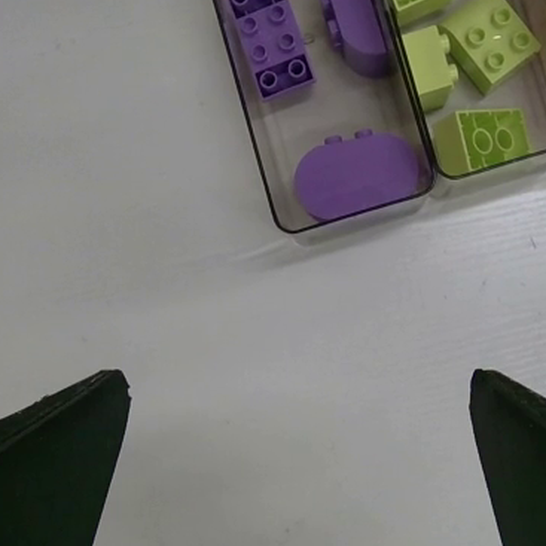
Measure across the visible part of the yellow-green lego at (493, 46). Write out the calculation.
True size ≈ 4.4 cm
Edges: (462, 6), (513, 72)
Size in the image = √((513 - 462)² + (72 - 6)²) = 83 px
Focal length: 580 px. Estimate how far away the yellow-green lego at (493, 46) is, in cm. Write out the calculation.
Distance = focal length · true size / size in the image = 580 · 4.4 / 83 = 30.7 cm
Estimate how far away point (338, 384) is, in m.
0.330
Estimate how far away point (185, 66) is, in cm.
33.7
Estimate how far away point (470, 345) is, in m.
0.322
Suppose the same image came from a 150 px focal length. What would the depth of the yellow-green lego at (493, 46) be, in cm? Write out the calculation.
Distance = focal length · true size / size in the image = 150 · 4.4 / 83 = 8.0 cm
